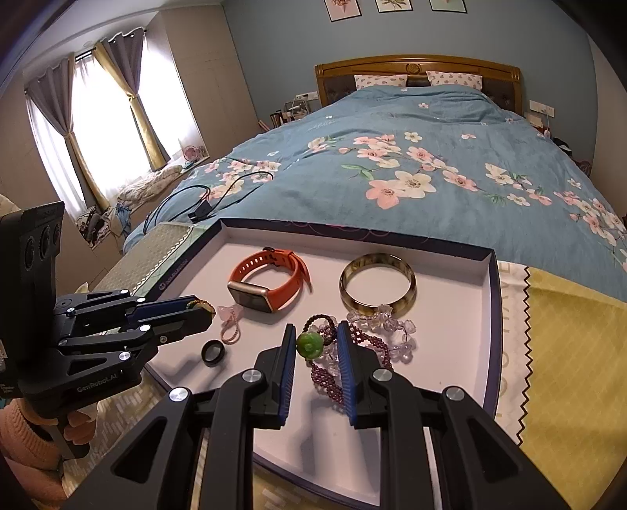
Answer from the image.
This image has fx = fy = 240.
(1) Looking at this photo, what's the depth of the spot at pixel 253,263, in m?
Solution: It's about 0.234 metres away.
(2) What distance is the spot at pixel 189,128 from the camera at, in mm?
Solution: Estimated at 1917 millimetres.
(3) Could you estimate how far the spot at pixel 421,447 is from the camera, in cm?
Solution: It's 4.7 centimetres away.
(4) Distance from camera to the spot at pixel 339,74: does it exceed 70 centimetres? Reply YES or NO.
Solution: YES.
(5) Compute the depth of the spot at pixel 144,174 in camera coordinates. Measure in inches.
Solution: It's about 74.4 inches away.
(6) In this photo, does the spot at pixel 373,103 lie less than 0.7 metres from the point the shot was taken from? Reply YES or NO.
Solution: NO.
